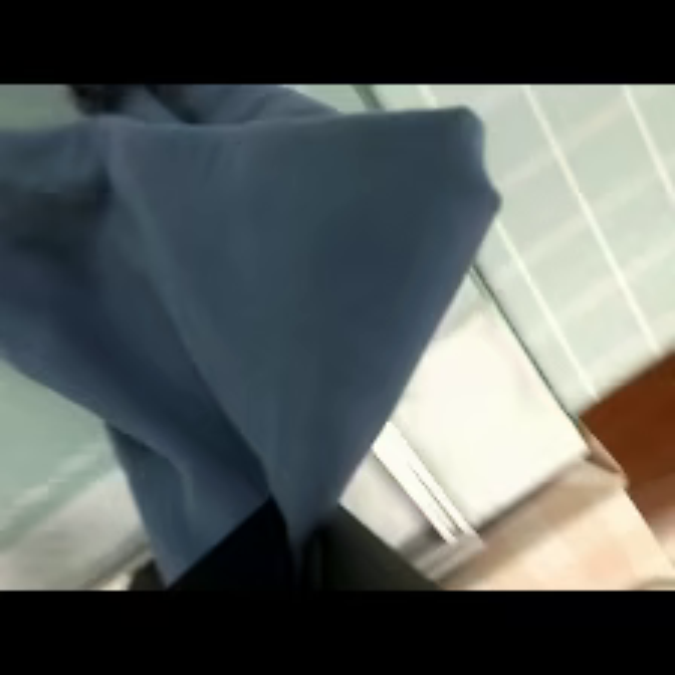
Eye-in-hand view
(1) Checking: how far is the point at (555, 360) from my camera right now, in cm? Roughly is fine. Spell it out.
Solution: Fifty centimetres
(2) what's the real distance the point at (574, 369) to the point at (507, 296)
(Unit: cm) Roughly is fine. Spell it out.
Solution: Eight centimetres
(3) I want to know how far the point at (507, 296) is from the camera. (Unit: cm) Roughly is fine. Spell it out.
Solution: Forty-seven centimetres
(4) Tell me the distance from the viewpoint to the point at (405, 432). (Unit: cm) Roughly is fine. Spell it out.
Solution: Forty-nine centimetres
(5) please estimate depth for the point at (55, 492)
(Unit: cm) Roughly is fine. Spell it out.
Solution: Forty-six centimetres
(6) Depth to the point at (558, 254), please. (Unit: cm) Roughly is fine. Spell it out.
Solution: Forty-seven centimetres
